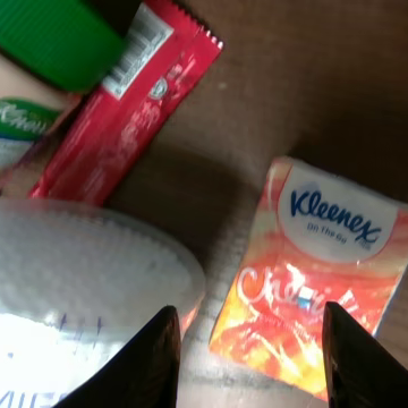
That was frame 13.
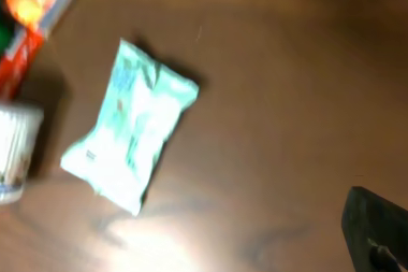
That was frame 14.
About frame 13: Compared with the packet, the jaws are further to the left in the image.
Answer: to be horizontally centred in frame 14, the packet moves right.
